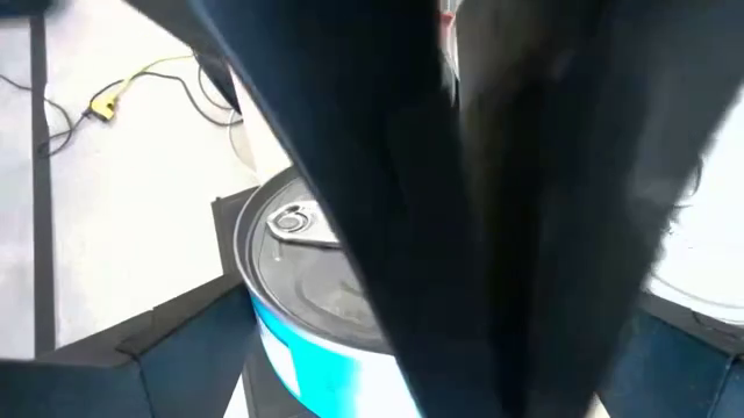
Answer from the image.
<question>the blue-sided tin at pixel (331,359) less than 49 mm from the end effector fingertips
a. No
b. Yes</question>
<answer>b.</answer>
